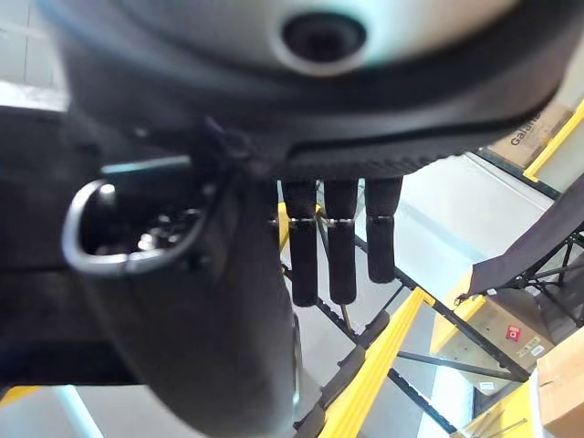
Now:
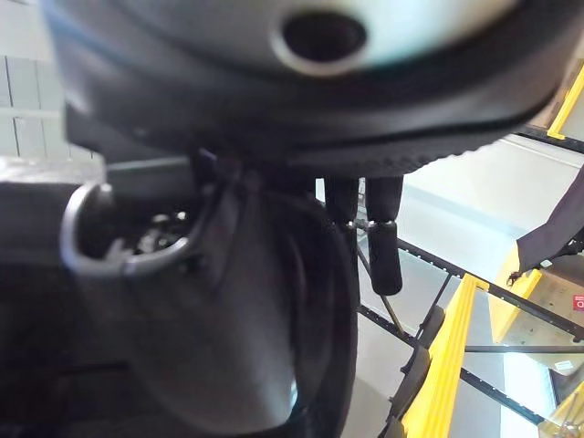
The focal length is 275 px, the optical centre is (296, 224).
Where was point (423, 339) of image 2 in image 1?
[365, 339]
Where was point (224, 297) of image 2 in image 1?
on the gripper
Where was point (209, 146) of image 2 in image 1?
on the gripper
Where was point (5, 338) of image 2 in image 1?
out of view
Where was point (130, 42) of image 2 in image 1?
on the gripper
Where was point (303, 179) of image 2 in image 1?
on the gripper
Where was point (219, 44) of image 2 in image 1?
on the gripper
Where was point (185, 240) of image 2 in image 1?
moved
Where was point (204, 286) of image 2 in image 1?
on the gripper
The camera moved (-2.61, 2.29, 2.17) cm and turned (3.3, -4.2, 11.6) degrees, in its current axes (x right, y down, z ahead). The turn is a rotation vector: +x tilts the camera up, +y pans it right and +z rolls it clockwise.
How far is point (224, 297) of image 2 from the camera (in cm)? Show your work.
Same point in image 1: it moves with the camera, so can't triangulate
Estimated depth ≈ 6.2 cm
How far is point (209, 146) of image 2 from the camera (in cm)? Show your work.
Same point in image 1: it moves with the camera, so can't triangulate
Estimated depth ≈ 5.8 cm
